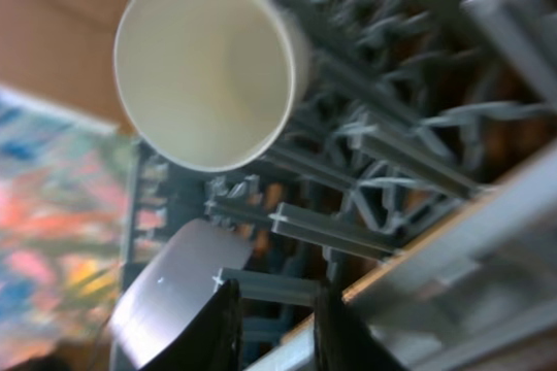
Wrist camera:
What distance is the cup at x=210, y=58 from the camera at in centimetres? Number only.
15.2
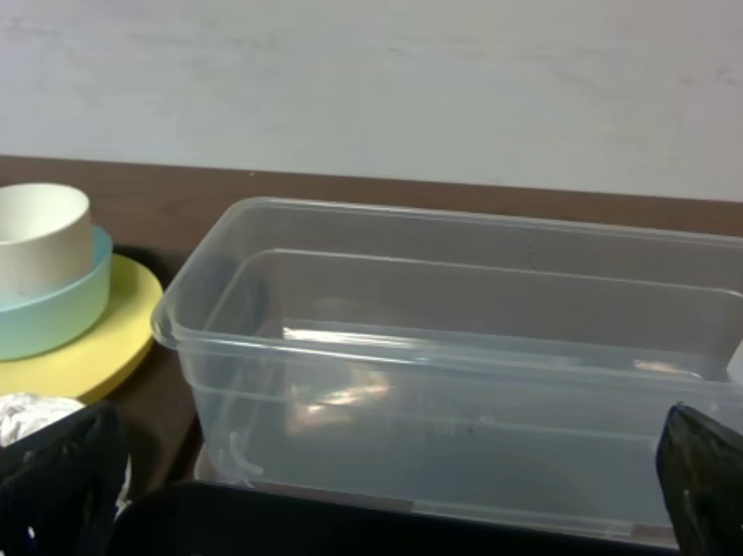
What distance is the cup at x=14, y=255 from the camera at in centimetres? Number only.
30.2
